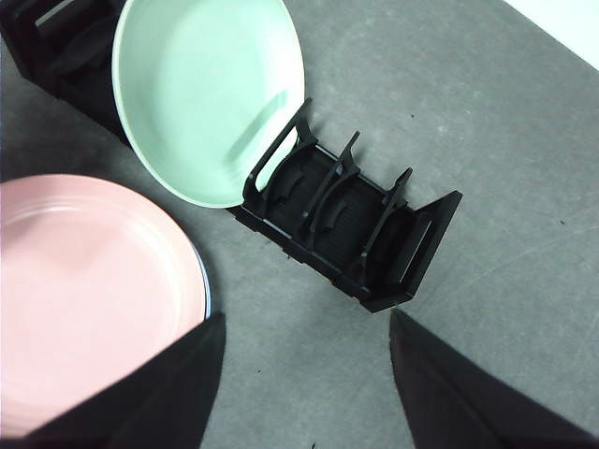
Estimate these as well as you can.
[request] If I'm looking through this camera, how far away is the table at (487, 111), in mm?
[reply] about 547 mm
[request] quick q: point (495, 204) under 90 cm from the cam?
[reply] yes
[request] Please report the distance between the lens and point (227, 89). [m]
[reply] about 0.384 m
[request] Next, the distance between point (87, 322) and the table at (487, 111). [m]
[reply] about 0.509 m
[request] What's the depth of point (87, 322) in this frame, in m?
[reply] about 0.336 m
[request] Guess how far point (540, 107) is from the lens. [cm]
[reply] about 57.8 cm
